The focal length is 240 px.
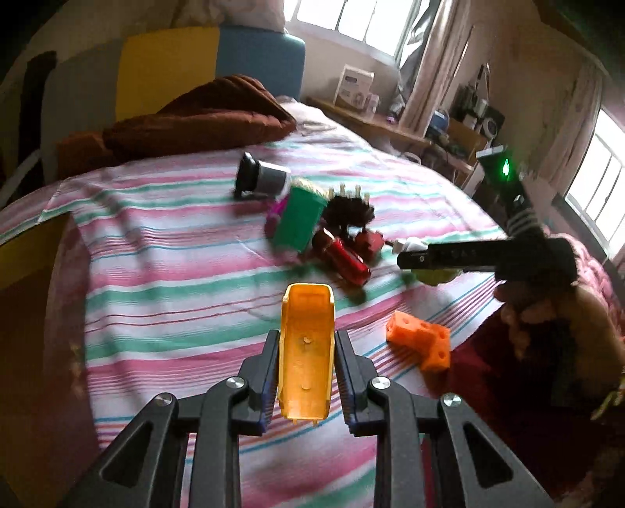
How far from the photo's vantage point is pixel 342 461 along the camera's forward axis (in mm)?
118

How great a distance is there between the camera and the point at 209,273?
20.1cm

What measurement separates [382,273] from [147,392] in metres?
0.248

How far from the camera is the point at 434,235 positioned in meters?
0.366

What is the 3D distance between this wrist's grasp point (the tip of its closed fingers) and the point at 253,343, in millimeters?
58

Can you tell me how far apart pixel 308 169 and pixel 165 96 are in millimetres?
685

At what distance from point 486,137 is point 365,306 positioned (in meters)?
2.392

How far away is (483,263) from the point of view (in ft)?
0.476

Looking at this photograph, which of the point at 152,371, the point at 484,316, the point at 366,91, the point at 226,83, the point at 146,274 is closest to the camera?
the point at 152,371

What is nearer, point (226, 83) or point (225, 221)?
point (225, 221)

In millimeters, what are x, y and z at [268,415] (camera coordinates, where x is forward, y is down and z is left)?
(74, 51, 14)

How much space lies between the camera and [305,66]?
0.925 m

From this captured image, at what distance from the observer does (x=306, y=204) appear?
0.730 ft

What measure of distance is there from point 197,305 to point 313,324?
109 millimetres

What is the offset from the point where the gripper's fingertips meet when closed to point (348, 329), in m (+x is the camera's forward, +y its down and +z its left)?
(0.065, 0.014, -0.035)

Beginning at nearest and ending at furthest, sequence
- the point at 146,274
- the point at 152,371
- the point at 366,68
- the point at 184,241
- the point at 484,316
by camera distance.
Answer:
the point at 152,371 < the point at 146,274 < the point at 184,241 < the point at 484,316 < the point at 366,68

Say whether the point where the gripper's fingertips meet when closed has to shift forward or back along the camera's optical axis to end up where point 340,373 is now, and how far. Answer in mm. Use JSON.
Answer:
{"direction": "back", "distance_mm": 39}

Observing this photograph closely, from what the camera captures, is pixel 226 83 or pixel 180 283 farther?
pixel 226 83

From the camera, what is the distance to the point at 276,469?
0.108m

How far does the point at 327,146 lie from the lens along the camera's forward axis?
1.687 feet

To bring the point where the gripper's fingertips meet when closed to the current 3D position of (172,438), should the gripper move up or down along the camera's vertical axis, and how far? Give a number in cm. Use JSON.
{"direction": "down", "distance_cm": 1.7}

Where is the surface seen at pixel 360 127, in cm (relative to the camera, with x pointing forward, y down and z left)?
(86.3, -61.0, -22.3)

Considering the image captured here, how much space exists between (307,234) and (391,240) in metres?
0.146

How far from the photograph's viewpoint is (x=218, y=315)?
177mm

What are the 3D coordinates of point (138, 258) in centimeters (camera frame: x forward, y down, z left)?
(18.6, -1.2, 16.0)

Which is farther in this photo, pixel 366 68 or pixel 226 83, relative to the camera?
pixel 366 68

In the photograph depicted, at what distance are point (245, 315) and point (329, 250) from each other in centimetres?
10.5
